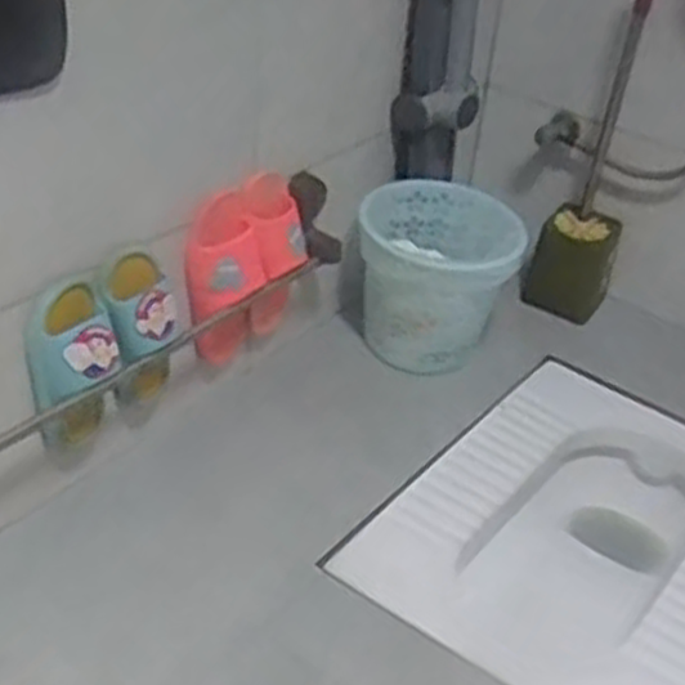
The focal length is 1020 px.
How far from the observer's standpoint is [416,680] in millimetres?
1015

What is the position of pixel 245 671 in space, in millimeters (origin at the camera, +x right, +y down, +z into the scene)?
(-101, 341, 1053)

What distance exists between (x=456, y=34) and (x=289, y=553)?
794mm

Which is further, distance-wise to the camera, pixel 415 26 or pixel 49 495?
pixel 415 26

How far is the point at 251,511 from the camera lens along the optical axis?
4.038 feet

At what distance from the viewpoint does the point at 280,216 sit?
1278 millimetres

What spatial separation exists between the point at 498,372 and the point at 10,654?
837 mm

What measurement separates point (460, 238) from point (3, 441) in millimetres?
743

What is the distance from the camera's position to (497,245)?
146.1cm

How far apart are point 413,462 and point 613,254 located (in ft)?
1.633

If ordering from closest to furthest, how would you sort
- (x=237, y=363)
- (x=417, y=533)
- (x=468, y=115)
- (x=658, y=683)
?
(x=658, y=683)
(x=417, y=533)
(x=237, y=363)
(x=468, y=115)

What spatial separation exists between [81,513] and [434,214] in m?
0.671

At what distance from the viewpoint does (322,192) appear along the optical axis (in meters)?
1.359

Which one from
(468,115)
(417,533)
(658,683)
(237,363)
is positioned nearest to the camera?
(658,683)

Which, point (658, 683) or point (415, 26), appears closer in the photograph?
point (658, 683)

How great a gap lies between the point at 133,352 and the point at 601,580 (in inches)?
25.81

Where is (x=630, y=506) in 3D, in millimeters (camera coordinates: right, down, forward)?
(404, 231, 1419)

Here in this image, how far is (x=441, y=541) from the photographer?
1.195m

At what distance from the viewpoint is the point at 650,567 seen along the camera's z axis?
4.641 feet

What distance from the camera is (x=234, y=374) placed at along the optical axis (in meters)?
1.336

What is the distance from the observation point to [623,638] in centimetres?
109.9

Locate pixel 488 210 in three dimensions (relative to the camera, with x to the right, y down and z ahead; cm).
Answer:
(21.0, -18.9, 147.6)
